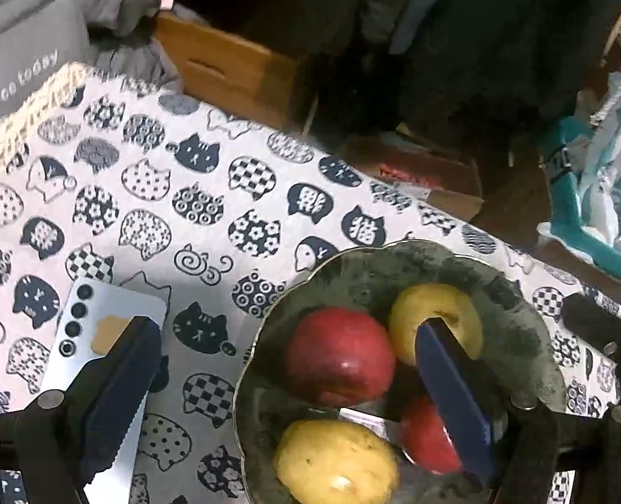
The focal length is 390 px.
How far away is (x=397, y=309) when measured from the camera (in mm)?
245

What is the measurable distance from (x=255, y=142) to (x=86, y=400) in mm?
282

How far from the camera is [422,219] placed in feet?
1.082

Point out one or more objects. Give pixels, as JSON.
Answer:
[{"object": "phone", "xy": [70, 370]}]

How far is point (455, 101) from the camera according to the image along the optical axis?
0.471 meters

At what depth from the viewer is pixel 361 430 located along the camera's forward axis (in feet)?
0.688

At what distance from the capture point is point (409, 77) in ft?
1.455

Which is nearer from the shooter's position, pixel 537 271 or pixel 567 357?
pixel 567 357

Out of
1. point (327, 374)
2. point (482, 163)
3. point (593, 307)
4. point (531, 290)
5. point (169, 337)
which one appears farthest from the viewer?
point (482, 163)

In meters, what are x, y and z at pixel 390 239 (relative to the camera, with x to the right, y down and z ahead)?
(0.067, -0.010, 0.316)

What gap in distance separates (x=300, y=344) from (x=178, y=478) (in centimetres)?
12.5

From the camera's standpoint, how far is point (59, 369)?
209 millimetres

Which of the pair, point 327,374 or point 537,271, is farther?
point 537,271

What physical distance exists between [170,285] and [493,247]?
286 millimetres

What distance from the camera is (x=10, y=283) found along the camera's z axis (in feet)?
0.735

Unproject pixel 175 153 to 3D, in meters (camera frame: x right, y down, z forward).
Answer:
(-0.115, -0.083, 0.306)

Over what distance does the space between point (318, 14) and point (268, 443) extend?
1.632 feet

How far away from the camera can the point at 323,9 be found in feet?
1.440
